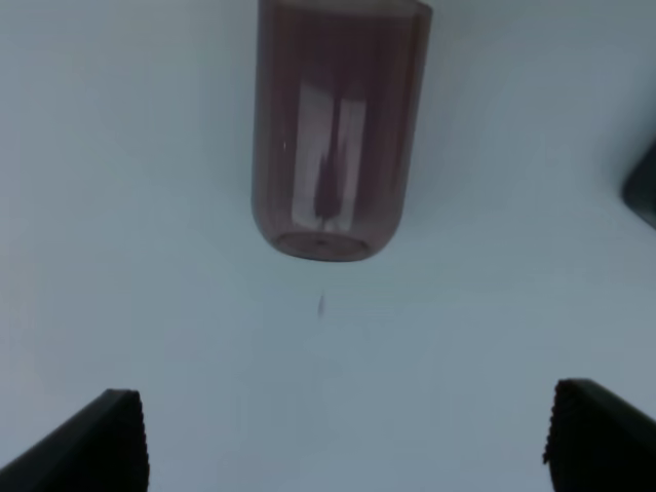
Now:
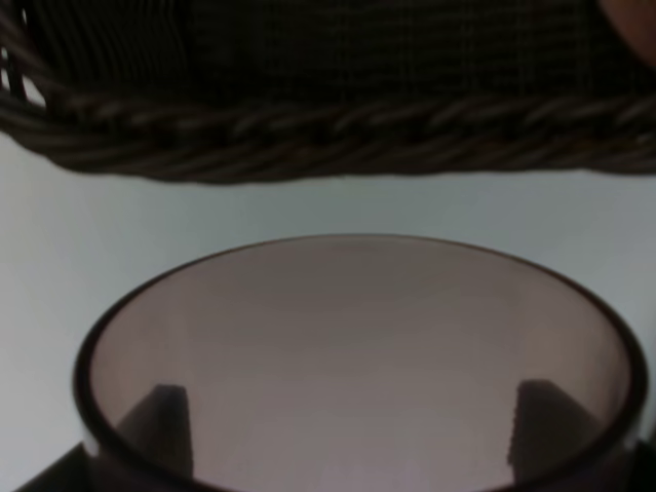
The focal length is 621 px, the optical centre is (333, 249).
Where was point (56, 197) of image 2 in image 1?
out of view
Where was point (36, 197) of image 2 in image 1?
out of view
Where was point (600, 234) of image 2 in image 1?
[622, 32]
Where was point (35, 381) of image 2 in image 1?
[153, 93]
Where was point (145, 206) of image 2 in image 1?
out of view
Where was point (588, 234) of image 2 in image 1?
[612, 30]
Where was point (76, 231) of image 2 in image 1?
out of view
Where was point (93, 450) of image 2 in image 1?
on the gripper
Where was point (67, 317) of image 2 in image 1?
[181, 44]
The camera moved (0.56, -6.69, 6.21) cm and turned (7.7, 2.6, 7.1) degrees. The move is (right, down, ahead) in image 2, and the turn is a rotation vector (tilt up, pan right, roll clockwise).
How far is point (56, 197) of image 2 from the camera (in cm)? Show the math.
Match in image 1: out of view, so can't triangulate
Depth by eye ≈ 21.7 cm
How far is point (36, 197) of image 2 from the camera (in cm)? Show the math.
Match in image 1: out of view, so can't triangulate
Depth by eye ≈ 21.6 cm
